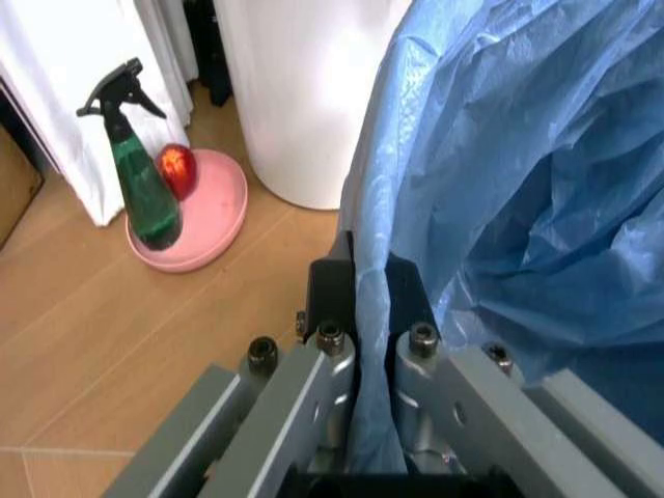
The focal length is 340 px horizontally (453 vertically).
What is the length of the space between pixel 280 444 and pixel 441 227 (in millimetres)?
190

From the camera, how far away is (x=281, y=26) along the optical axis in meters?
0.448

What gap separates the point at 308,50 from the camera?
458mm

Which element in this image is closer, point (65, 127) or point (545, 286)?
point (545, 286)

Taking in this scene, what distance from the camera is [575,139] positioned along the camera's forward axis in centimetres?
18.1

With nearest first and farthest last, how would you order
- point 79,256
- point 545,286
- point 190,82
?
point 545,286 → point 79,256 → point 190,82

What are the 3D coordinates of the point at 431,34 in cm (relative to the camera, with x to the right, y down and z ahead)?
(3.5, -5.6, 11.6)

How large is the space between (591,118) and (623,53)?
0.088 feet

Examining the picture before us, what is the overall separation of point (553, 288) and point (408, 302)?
189 millimetres

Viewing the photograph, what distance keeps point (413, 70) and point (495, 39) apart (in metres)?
0.059

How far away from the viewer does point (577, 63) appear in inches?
6.13

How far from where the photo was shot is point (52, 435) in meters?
0.477

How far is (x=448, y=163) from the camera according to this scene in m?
0.193

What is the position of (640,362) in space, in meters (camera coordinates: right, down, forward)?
(0.195, 0.053, 0.210)

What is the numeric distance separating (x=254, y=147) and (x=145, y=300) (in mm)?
274

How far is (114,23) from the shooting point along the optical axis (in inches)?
20.03

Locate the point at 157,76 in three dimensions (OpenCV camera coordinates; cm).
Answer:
(-30.6, -23.1, 59.3)

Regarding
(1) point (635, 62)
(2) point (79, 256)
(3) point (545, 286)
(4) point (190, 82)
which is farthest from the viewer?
(4) point (190, 82)

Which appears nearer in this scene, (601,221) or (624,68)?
(624,68)

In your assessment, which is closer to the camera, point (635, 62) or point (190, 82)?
point (635, 62)

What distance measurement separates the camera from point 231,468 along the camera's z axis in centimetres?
6.0

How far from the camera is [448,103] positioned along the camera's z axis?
164mm

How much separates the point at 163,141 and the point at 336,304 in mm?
652
